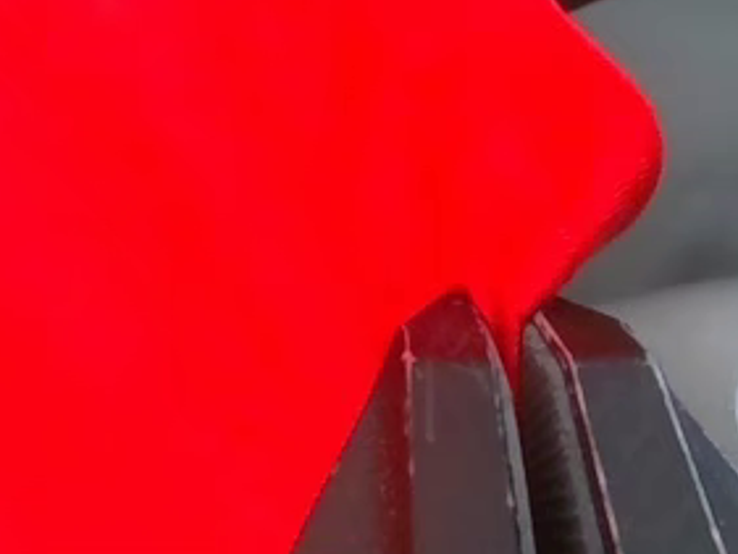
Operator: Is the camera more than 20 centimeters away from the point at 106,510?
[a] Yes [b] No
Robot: b
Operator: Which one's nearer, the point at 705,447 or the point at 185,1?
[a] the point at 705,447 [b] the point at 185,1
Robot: a
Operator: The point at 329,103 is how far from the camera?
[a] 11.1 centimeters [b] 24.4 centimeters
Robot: a
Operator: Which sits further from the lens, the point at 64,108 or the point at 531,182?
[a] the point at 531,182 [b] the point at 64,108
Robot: b
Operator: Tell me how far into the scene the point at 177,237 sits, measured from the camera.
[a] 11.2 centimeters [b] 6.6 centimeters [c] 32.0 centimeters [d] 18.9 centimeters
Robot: a
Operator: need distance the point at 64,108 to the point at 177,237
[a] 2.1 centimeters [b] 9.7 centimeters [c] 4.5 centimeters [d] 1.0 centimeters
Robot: a
